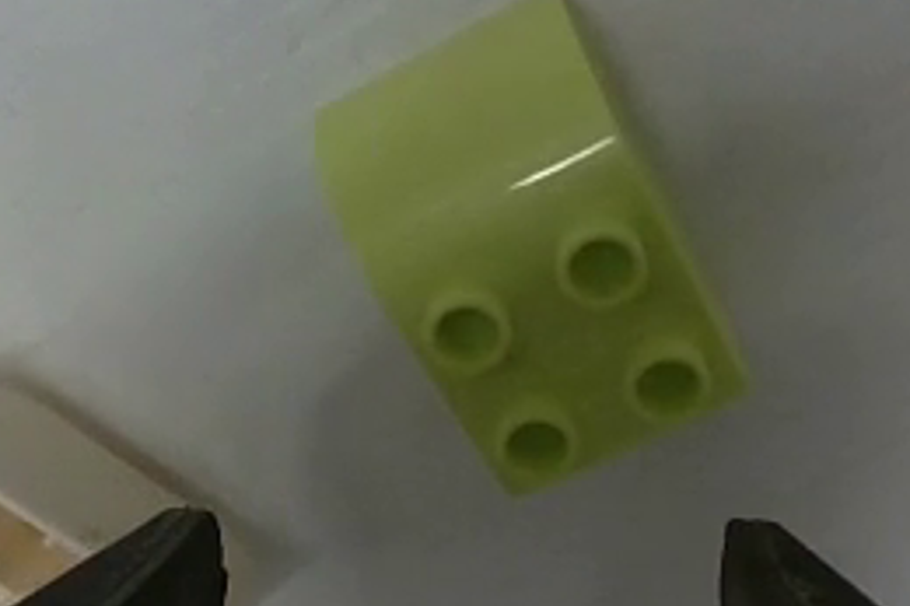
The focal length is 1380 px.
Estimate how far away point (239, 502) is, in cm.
18.4
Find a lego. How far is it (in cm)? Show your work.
Location: (505, 215)
Edges: (424, 53), (623, 451)
Size in the image = √((623 - 424)² + (451 - 53)²) = 445 px
Actual size ≈ 5.0 cm
Depth = focal length × actual size / size in the image = 1380 × 5.0 / 445 = 15.5 cm
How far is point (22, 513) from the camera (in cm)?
15.9
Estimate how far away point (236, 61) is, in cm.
15.5
